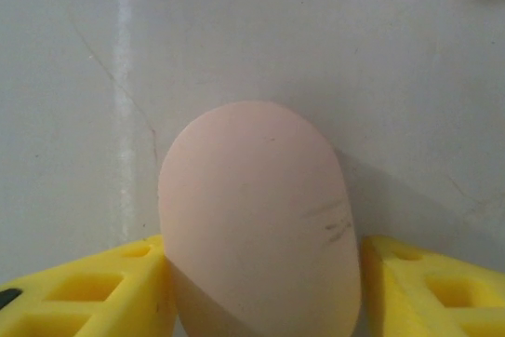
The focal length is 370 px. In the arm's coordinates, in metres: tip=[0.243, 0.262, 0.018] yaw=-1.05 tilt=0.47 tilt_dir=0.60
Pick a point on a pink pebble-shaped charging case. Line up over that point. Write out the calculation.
Pink pebble-shaped charging case: pixel (259, 223)
Where the gripper would land: (271, 251)
Offset right in the image ≈ -0.002 m
Offset up in the image ≈ 0.015 m
Image right, in the arm's axes = (cos(yaw), sin(yaw)) = (cos(-1.05), sin(-1.05)) = (0.498, -0.867)
Image up, in the arm's axes = (-sin(yaw), cos(yaw)) = (0.867, 0.498)
Move = offset right · image right + offset up · image up = -0.002 · (0.498, -0.867) + 0.015 · (0.867, 0.498) = (0.012, 0.009) m
Goal = tip + move = (0.243, 0.262) + (0.012, 0.009) = (0.255, 0.271) m
Distance to move = √(0.012² + 0.009²) = 0.015 m
Lined up before moving (within 0.02 m)? 0.015 < 0.02, so yes
